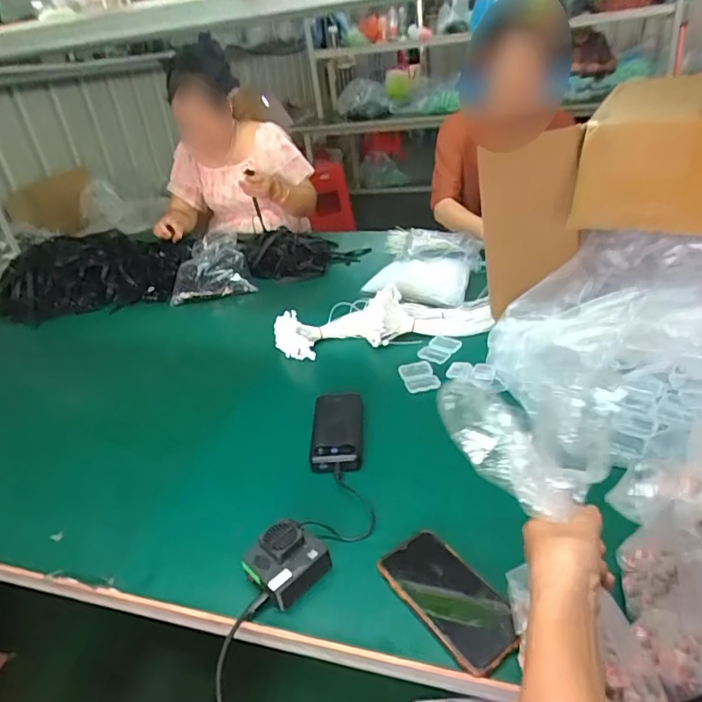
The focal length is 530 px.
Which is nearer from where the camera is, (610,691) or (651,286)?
(610,691)

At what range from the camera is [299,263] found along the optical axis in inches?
55.60

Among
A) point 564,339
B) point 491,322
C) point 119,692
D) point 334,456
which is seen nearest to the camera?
point 334,456

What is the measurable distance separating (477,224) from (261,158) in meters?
0.834

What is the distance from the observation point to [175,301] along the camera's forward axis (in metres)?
1.349

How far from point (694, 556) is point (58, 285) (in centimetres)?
148.3

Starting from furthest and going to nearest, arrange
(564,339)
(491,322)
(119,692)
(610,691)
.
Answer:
(119,692)
(491,322)
(564,339)
(610,691)

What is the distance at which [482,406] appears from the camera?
51.7cm

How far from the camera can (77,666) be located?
1158 mm

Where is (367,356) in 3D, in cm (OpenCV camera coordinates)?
(3.2, 1.0, 100.6)

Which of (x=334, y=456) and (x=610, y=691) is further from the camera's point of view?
(x=334, y=456)

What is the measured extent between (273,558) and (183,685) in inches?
34.74

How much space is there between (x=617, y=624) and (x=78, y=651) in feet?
3.876

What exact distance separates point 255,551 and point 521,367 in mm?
502

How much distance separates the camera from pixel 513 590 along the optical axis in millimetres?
519

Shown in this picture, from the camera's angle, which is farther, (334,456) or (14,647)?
(14,647)

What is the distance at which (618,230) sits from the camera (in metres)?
0.891

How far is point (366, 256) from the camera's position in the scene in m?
1.502

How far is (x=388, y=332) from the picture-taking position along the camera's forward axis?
1021mm

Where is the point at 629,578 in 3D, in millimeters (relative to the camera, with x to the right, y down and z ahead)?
(281, 230, 532)

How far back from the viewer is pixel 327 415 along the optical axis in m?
0.823

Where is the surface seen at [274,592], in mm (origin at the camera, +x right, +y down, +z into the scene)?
(-82, 261, 568)

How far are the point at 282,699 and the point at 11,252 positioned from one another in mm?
1455
